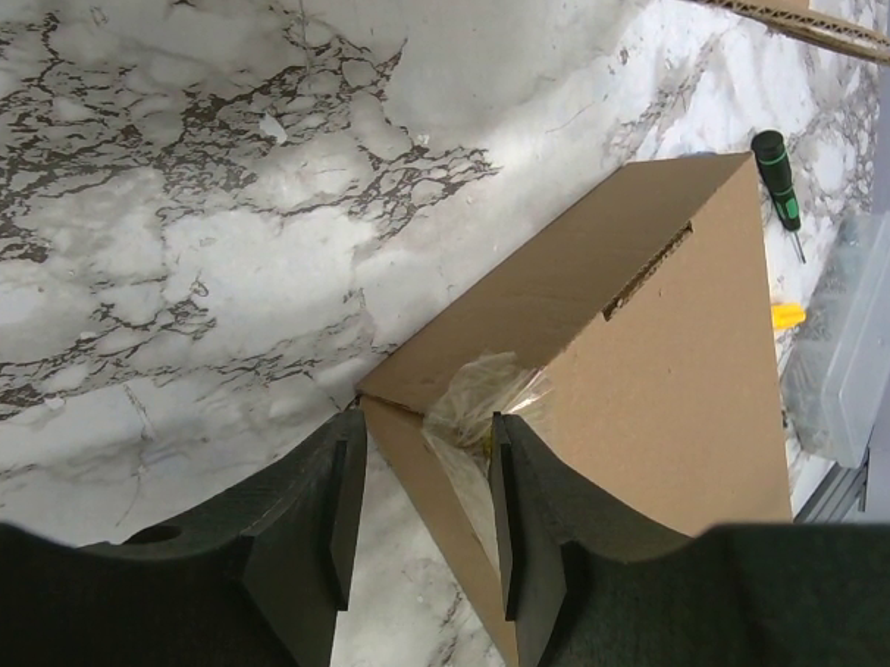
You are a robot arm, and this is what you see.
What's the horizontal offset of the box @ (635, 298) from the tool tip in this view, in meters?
right by 0.067
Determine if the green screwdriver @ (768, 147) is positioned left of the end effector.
no
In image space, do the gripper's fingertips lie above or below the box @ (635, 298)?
below
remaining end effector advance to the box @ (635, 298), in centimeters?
5.4
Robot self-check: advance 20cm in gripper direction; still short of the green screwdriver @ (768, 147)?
yes
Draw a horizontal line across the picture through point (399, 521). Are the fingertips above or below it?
above
